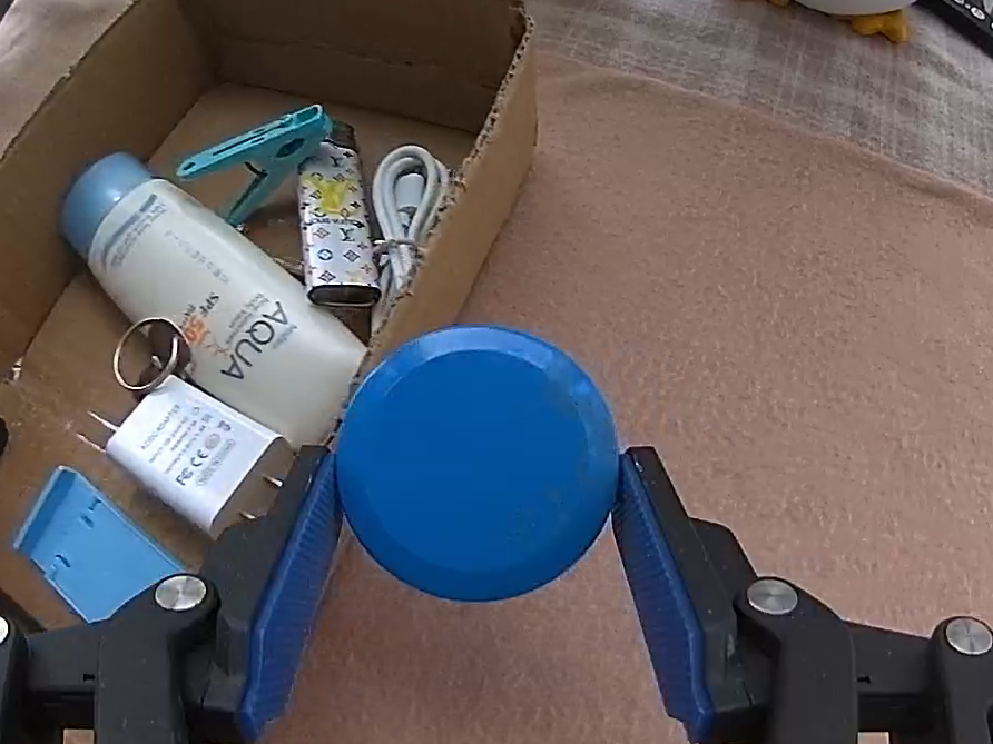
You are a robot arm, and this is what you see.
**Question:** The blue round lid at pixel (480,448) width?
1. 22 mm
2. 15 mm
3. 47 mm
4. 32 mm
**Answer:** 3

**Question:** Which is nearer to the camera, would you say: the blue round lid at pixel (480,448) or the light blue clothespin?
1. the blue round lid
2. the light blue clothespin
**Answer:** 1

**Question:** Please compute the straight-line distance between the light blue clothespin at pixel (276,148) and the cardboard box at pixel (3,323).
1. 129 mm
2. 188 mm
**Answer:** 1

